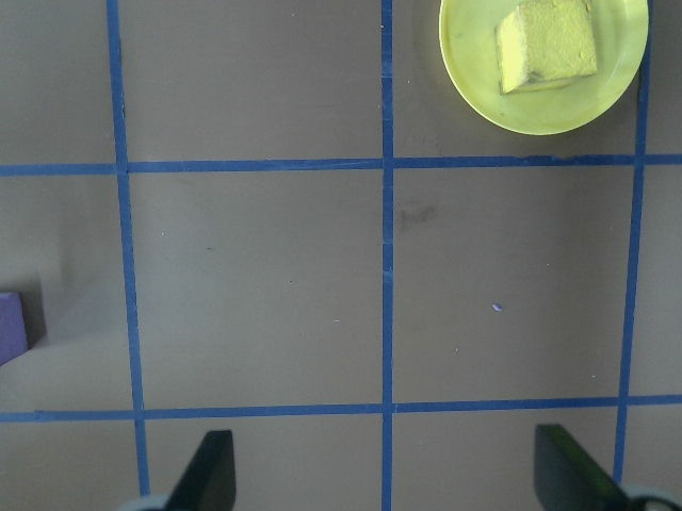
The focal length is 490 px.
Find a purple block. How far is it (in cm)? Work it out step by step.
Location: (13, 330)
Endpoints: (13, 293), (13, 358)
Apparent size = 358 - 293 = 65 px
Physical size ≈ 5.9 cm
Depth = focal length × physical size / apparent size = 490 × 5.9 / 65 = 44.5 cm
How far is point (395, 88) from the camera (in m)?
0.445
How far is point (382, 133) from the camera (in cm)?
45.0
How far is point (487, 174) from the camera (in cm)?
45.8
